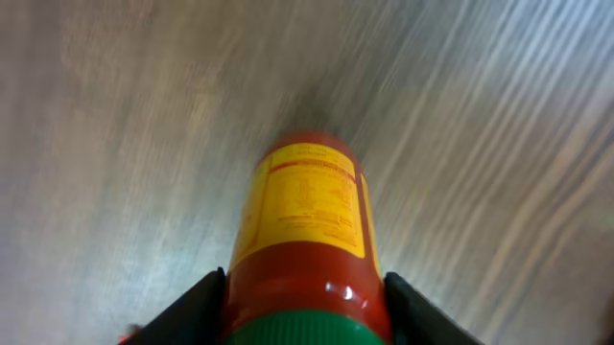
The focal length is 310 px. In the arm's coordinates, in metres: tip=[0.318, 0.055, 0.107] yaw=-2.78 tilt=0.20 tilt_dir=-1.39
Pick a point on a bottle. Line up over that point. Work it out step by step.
Bottle: at (307, 220)
Going straight down, the gripper lands at: (298, 182)
Gap right in the picture ≈ 0.001 m
Gap up in the picture ≈ 0.023 m (measured in the arm's xy plane; from this camera angle, the point appears below the landing spot)
Picture right, in the arm's axes = (cos(yaw), sin(yaw)) = (cos(-2.78), sin(-2.78)) = (-0.935, -0.354)
Picture up, in the arm's axes = (-sin(yaw), cos(yaw)) = (0.354, -0.935)
Move = gap right × picture right + gap up × picture up = 0.001 × (-0.935, -0.354) + 0.023 × (0.354, -0.935) = (0.007, -0.022) m
New position = tip + move = (0.318, 0.055) + (0.007, -0.022) = (0.325, 0.033) m
Distance to move = √(0.007² + (-0.022)²) = 0.023 m
Already lined up (within 0.02 m)? 0.023 ≥ 0.02, so no
